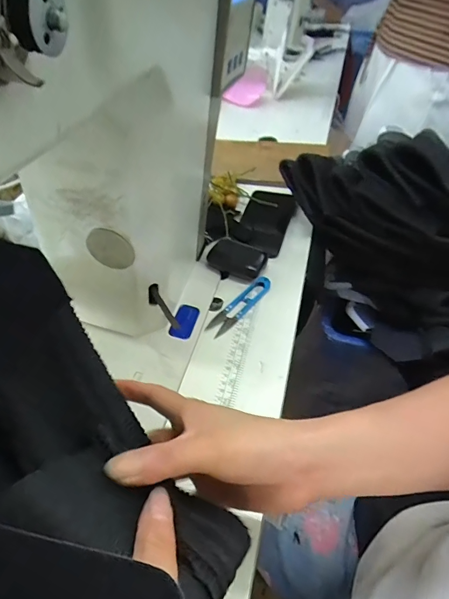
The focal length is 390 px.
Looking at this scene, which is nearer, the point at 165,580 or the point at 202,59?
the point at 165,580

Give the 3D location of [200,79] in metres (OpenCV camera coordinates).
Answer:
(-0.024, -0.218, 0.390)

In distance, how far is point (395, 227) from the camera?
55.5cm

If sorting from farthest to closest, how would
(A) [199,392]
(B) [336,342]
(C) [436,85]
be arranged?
(C) [436,85] → (B) [336,342] → (A) [199,392]

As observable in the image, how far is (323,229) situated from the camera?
636mm

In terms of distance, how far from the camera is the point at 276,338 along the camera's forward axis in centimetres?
48.6

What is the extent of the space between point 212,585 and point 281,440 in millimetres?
83

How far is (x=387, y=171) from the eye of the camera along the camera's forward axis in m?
0.557

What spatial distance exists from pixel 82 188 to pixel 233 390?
25.8cm

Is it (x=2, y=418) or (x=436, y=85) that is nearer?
(x=2, y=418)

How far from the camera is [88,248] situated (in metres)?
0.380

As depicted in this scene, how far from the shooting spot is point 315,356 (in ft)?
2.672

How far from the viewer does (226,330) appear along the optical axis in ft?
1.634

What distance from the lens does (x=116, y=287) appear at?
1.407 ft

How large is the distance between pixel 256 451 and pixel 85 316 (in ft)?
1.020

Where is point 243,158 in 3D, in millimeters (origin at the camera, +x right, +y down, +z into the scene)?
(45, -326, 911)

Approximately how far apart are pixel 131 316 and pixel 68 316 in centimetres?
15.9

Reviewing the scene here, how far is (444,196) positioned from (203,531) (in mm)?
516

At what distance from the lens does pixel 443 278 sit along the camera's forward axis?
579 millimetres

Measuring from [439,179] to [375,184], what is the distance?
0.270 ft

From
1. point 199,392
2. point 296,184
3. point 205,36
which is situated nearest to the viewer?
point 205,36

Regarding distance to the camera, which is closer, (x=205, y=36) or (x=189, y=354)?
(x=205, y=36)

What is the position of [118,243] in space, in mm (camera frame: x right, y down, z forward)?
(-98, -52, 365)
